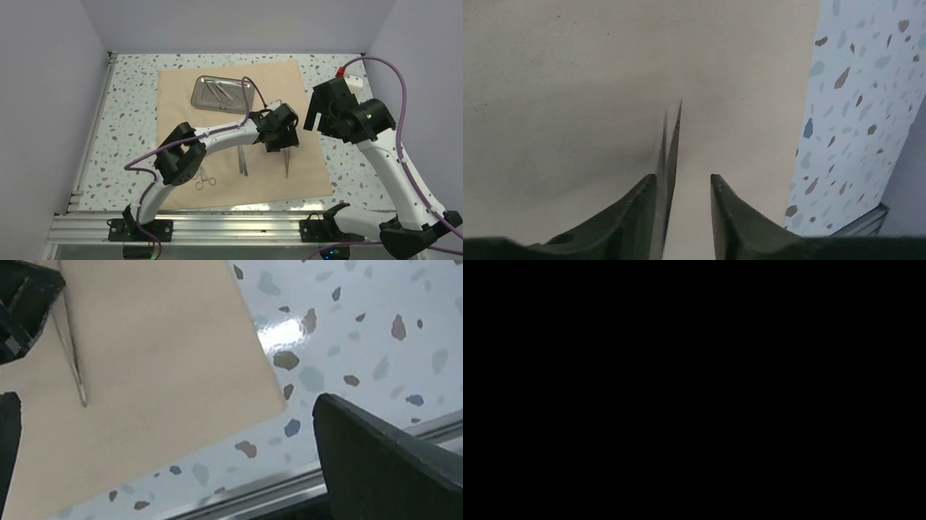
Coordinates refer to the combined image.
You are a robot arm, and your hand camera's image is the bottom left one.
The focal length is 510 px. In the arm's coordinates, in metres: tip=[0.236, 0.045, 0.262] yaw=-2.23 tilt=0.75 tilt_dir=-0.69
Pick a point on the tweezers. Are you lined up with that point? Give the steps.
Tweezers: pixel (70, 338)
Going straight down, the gripper lands at: (161, 327)
Gap right in the image ~ -0.070 m
Gap up in the image ~ -0.008 m
Image right, in the arm's axes = (cos(yaw), sin(yaw)) = (cos(-2.23), sin(-2.23)) = (-0.612, -0.790)
Image up, in the arm's axes = (-sin(yaw), cos(yaw)) = (0.790, -0.612)
Move = gap right * image right + gap up * image up = -0.070 * (-0.612, -0.790) + (-0.008) * (0.790, -0.612) = (0.037, 0.060) m
Goal = tip + move = (0.236, 0.045) + (0.037, 0.060) = (0.273, 0.105) m
Length of the move = sqrt(0.037**2 + 0.060**2) = 0.070 m
Lined up (within 0.02 m)? 0.070 >= 0.02, so no
